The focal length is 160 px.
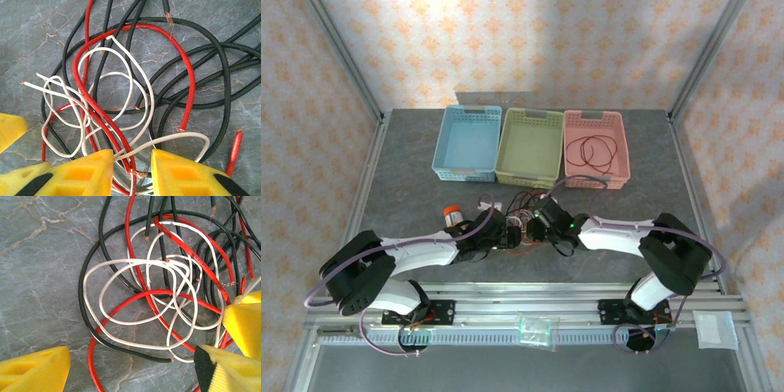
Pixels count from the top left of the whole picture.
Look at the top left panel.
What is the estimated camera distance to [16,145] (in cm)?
17.6

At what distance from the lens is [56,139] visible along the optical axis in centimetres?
14.5

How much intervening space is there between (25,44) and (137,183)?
183mm

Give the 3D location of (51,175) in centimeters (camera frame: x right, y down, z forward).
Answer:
(-3.2, 3.1, 6.2)

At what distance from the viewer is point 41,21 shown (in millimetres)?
167

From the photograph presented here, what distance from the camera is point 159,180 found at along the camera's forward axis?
0.07m

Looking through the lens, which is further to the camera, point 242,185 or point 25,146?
point 25,146

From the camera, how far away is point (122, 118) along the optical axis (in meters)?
0.13

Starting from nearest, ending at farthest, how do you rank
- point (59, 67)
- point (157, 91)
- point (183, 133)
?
point (183, 133) → point (157, 91) → point (59, 67)

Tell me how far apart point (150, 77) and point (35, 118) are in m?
0.13

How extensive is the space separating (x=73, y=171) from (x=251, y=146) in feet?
0.32

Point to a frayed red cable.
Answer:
[191, 82]

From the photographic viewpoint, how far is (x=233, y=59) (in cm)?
9.7

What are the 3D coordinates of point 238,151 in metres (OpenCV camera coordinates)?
(0.064, 0.033, 0.095)

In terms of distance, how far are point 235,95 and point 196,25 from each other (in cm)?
5.0

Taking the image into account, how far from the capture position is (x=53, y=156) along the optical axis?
15.4cm

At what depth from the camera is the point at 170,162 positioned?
73 millimetres

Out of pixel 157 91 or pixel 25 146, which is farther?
pixel 25 146
